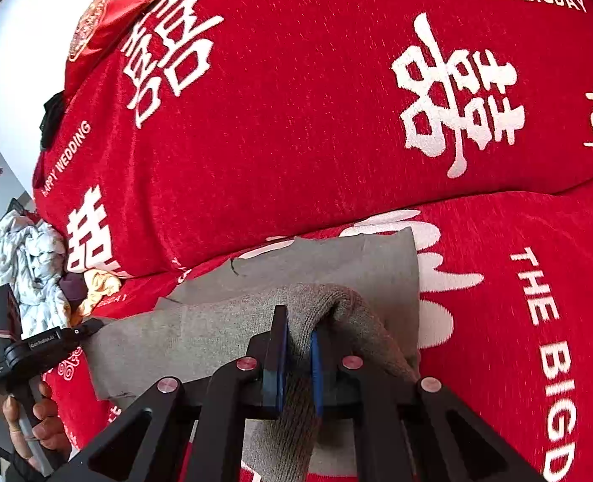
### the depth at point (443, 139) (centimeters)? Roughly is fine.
~26 centimeters

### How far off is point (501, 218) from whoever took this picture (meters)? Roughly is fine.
~0.26 meters

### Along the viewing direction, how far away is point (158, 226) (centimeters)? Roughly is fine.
~47 centimeters

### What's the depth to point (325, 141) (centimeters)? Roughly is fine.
~30 centimeters

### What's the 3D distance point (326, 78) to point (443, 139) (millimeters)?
~157 millimeters

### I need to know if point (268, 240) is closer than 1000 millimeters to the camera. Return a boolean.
true

